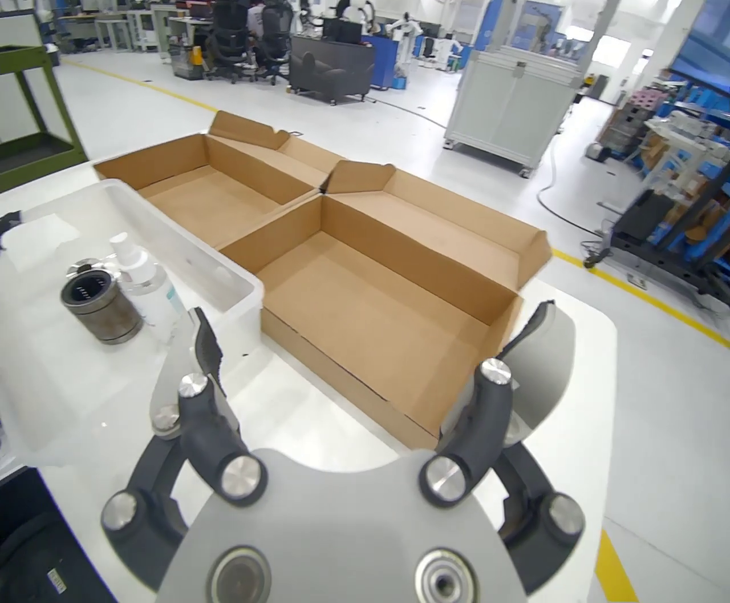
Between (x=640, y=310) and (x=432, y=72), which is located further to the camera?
(x=432, y=72)

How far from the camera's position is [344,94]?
3104 mm

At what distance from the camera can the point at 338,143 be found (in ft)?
7.67

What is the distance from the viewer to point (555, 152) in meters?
2.96

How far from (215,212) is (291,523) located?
52.0cm

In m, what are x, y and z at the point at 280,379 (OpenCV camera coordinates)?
(-0.083, 0.099, 0.296)

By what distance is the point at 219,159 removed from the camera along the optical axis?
1.823 feet

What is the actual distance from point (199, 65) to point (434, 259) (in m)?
4.41

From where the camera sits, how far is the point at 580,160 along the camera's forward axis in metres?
2.93

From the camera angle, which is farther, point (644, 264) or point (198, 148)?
point (644, 264)

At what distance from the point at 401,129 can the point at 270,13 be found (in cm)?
232.5

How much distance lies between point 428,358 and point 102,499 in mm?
339

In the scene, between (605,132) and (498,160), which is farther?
(605,132)

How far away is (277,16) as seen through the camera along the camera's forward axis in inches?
126.07

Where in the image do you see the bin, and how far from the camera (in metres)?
(189, 251), 0.307 metres

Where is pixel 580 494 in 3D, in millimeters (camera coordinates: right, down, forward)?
(226, 208, 249)

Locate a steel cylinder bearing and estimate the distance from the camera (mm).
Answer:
[100, 308], 264 mm

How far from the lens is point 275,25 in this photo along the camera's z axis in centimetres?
326.0

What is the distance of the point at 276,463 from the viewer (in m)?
0.06

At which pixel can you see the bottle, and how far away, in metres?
(146,281), 0.243 metres
